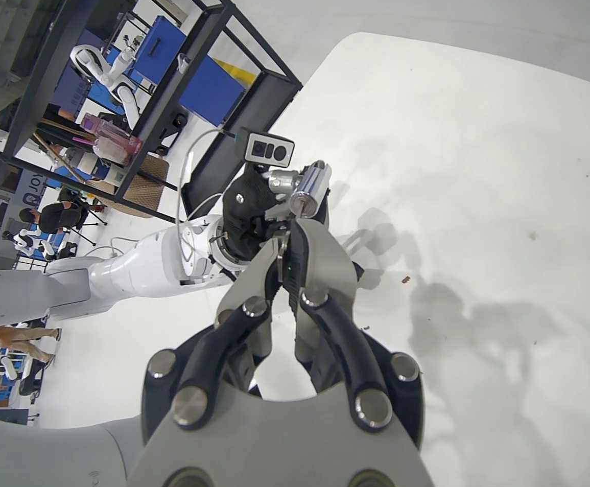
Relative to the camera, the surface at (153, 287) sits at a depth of 347 mm.
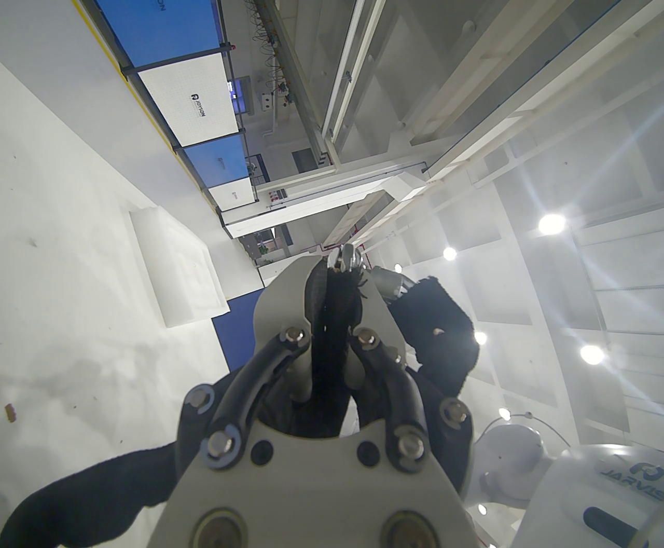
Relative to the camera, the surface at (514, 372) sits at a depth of 4331 mm.
